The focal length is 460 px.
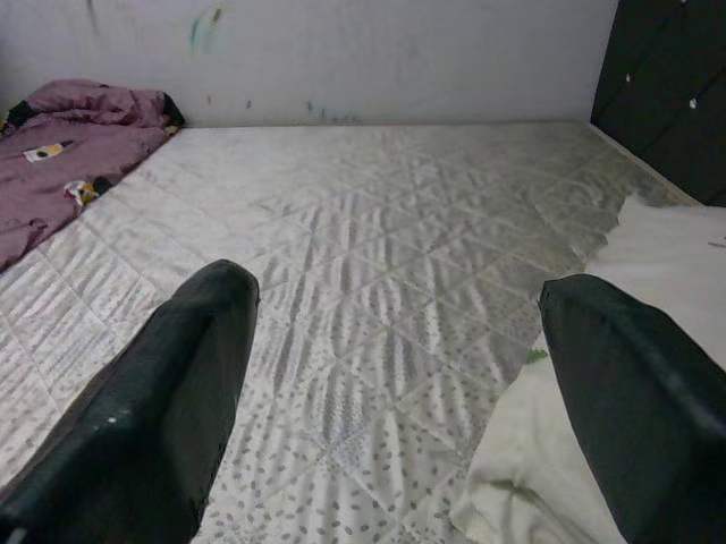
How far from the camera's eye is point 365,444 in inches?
19.05

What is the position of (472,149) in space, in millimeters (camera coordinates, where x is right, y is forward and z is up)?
(281, 1182, 308)

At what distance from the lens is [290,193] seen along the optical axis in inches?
39.04

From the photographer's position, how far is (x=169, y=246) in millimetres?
832

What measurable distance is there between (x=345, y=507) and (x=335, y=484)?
0.025m

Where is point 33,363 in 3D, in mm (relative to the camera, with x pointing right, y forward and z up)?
(-428, 603, -122)

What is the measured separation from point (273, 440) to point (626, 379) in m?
0.471

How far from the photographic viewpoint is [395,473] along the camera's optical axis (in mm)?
458

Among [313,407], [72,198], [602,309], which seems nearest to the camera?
[602,309]

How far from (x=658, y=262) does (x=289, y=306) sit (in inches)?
18.37

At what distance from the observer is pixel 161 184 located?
1.057 metres

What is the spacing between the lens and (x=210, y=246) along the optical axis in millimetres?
826

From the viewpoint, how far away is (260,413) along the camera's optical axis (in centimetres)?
52.2

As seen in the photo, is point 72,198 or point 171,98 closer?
point 72,198

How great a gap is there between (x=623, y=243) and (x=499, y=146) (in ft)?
2.141

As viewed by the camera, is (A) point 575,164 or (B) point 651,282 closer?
(B) point 651,282

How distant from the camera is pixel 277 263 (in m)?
0.773

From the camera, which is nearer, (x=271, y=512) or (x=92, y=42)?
(x=271, y=512)

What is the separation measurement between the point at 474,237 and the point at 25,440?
27.48 inches

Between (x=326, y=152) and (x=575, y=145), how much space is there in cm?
64.0

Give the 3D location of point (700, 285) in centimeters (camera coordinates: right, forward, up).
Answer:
(32.5, 44.4, -1.5)

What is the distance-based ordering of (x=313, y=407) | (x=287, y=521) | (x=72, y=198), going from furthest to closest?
(x=72, y=198), (x=313, y=407), (x=287, y=521)

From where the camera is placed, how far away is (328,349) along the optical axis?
0.602 m
